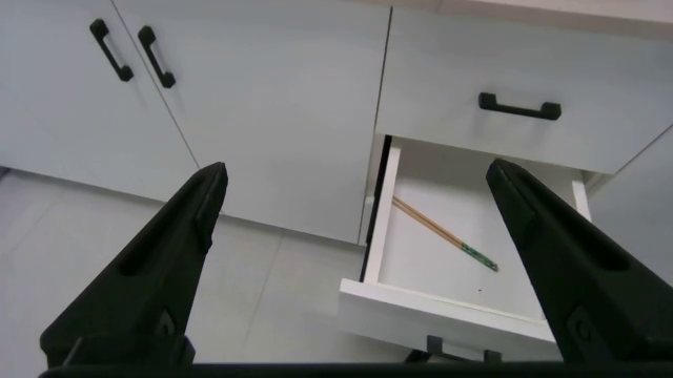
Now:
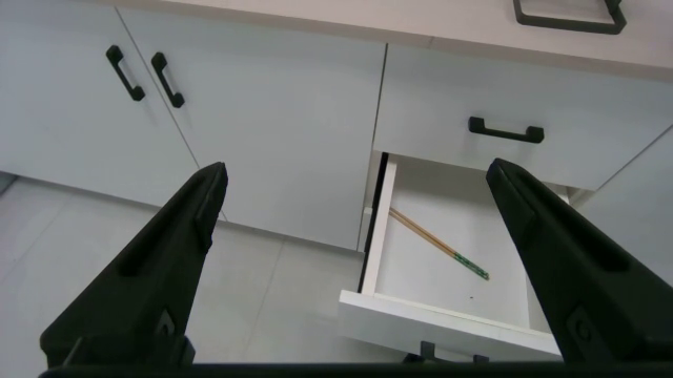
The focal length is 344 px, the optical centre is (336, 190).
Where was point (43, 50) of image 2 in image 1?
[25, 27]
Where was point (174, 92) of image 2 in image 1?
[163, 72]
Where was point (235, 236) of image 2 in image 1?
[231, 230]
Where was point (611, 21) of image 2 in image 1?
out of view
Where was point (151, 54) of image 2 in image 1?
[138, 27]
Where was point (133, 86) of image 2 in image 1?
[120, 65]
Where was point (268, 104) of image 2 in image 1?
[263, 82]
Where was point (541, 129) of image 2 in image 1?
[557, 105]
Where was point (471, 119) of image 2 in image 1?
[482, 95]
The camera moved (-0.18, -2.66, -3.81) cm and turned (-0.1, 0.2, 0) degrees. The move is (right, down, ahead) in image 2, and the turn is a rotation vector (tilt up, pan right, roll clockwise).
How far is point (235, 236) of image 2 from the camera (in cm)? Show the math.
Match in image 1: (231, 230)
Lens distortion: small
With the camera's turn undone = (231, 230) rotated by (0.1, -0.2, 0) degrees = (230, 229)
Parallax in y = 229 - 236 = -7 px, too small to triangulate
Depth by eye: about 112.2 cm
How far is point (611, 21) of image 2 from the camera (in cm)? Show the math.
Match in image 1: out of view, so can't triangulate
Depth by eye: about 42.6 cm
